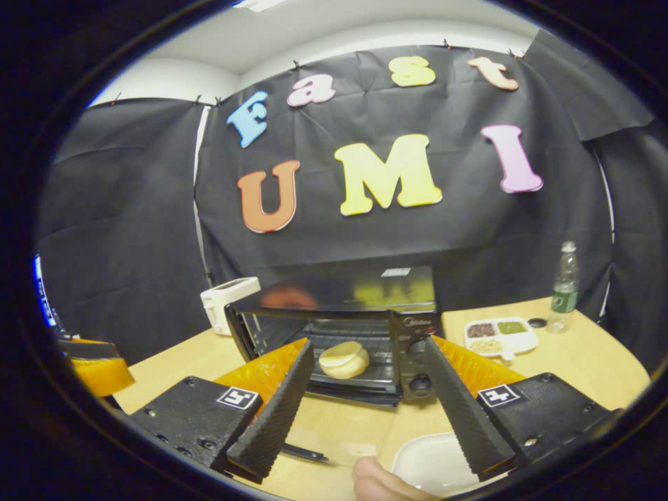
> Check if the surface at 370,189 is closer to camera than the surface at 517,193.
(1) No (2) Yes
(1) No
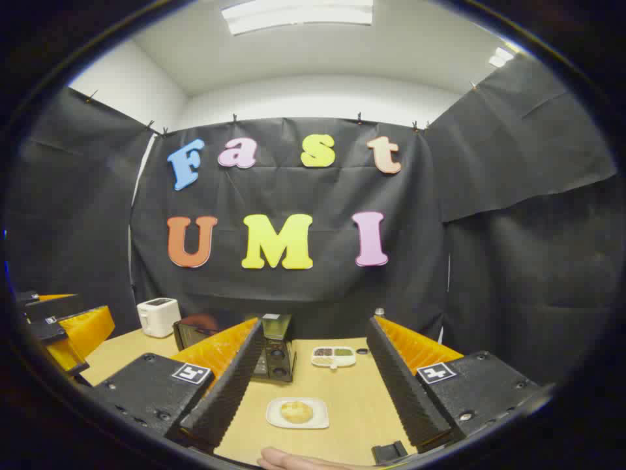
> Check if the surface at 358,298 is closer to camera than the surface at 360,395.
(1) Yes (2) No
(2) No
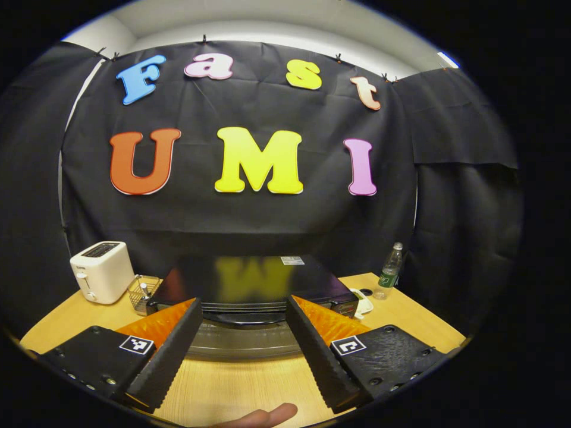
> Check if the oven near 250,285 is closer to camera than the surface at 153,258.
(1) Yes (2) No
(1) Yes
